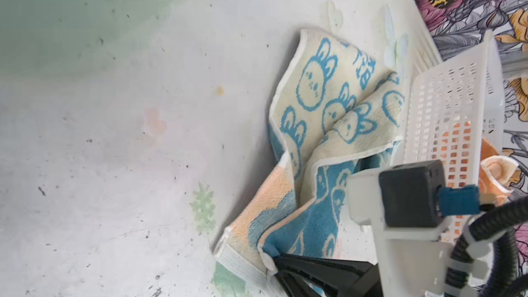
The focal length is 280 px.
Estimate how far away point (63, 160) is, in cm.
14.7
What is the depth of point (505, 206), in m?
0.13
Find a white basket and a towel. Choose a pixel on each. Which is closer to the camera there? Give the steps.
White basket: pixel (458, 92), depth ≈ 42.5 cm
Towel: pixel (337, 113), depth ≈ 31.7 cm
Comparison: 31.7 < 42.5
Answer: towel
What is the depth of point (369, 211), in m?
0.17
